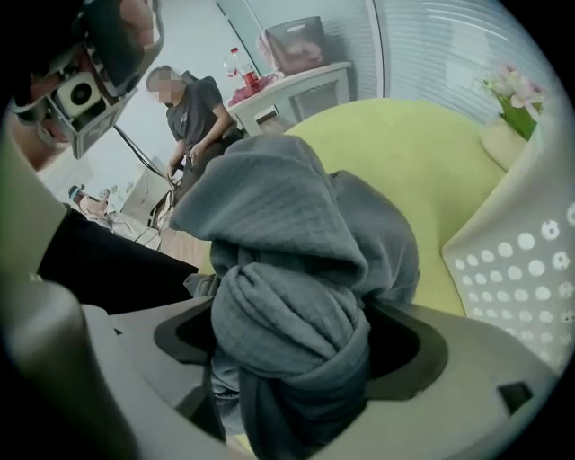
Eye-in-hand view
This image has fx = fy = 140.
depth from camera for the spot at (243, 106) 39.1cm
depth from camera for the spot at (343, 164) 18.4cm
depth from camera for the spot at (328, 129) 21.6cm
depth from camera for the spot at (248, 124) 45.2cm
